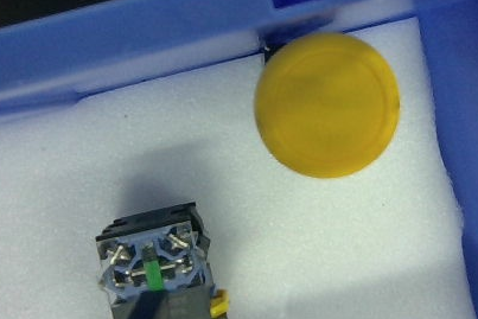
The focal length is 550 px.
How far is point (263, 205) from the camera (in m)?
0.222
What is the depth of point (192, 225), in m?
0.194
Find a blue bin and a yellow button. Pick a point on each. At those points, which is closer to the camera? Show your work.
Blue bin: pixel (205, 29), depth ~ 10.7 cm
Yellow button: pixel (326, 97), depth ~ 14.9 cm
Depths: 10.7 < 14.9
Closer to the camera: blue bin
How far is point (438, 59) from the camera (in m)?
0.219
